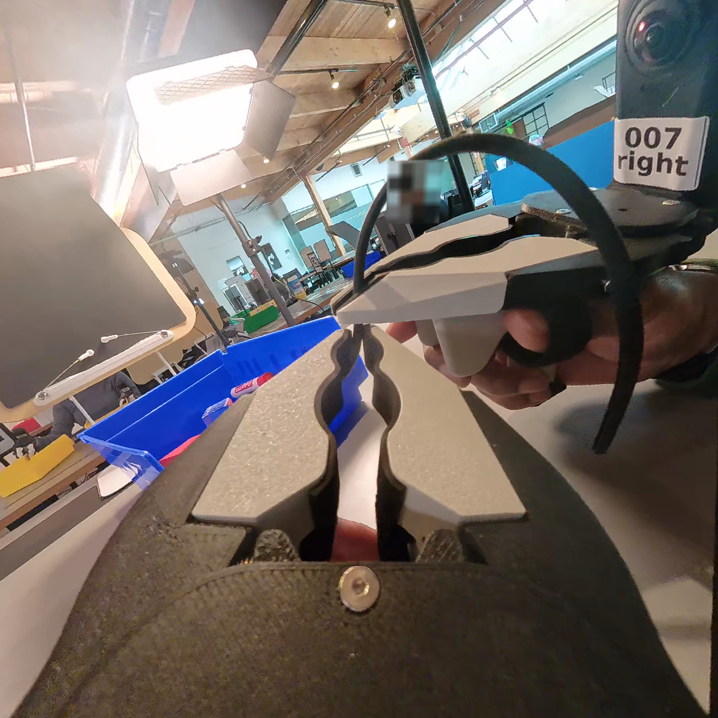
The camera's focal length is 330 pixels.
Input: I need the actual distance from the point at column 690, row 487 to the point at column 91, row 202, not the on-screen one. Use cm.
Output: 87.8
Input: Checking: how far is the point at column 41, row 99 from my camera right now, in cm?
Output: 313.1
Input: What is the Euclidean distance between the point at column 107, row 519 and the point at column 41, row 99, in cm?
Output: 460.6
Input: Tell me the distance from the viewpoint to the point at column 502, row 313. Use cm.
Output: 14.5
Input: I'd like the distance from the camera to the point at column 217, row 354. Use cm.
Output: 53.7
Input: Which is at less depth: the point at column 690, row 487 or the point at column 107, row 519?
Output: point at column 690, row 487
